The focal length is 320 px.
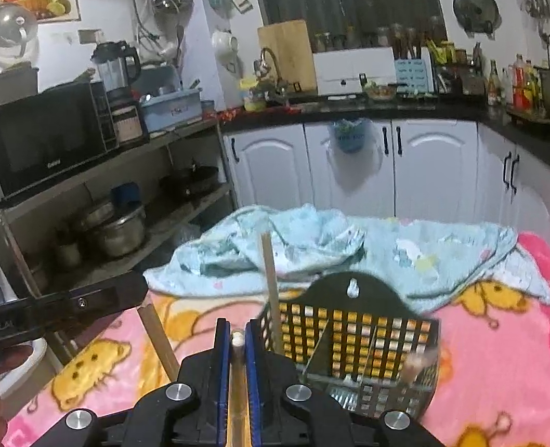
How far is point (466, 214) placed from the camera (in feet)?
4.424

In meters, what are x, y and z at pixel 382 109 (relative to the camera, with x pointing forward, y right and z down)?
(1.295, 0.483, -0.503)

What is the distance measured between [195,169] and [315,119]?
683 millimetres

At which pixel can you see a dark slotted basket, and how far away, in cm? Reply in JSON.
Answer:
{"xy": [354, 341], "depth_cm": 30.5}

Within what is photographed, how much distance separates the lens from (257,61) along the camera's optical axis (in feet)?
5.232

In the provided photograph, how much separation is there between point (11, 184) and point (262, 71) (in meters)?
1.337

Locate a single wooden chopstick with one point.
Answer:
[237,435]

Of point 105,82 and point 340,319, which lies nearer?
point 340,319

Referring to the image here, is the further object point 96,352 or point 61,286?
point 61,286

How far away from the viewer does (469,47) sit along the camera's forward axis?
1.400 m

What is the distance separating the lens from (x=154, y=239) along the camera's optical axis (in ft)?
3.805

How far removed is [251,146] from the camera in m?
1.583

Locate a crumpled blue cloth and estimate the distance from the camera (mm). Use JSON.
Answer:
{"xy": [344, 242], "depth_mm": 549}

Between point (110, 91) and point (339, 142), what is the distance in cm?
94.1

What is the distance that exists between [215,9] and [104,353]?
1999 millimetres

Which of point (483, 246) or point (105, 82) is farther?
point (105, 82)

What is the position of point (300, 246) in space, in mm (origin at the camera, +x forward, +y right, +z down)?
(560, 44, 40)

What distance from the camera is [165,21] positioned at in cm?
156.4

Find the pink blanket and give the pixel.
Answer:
(515, 378)

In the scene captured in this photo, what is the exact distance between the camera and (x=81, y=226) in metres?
0.993

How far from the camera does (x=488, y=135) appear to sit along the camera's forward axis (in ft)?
3.428
